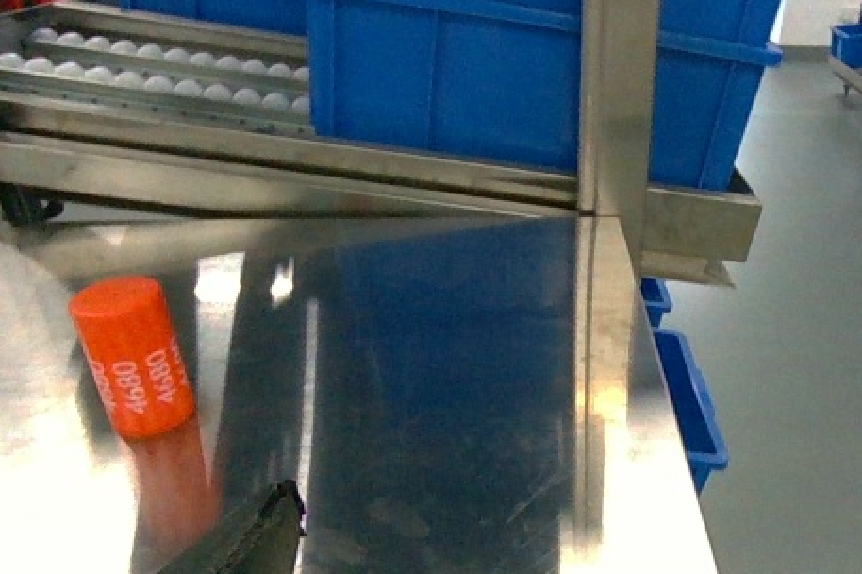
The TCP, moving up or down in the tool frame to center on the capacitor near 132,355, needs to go 14.7 centimeters down.
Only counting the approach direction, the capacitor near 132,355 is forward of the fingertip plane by 26.9 centimeters.
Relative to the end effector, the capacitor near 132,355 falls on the left.
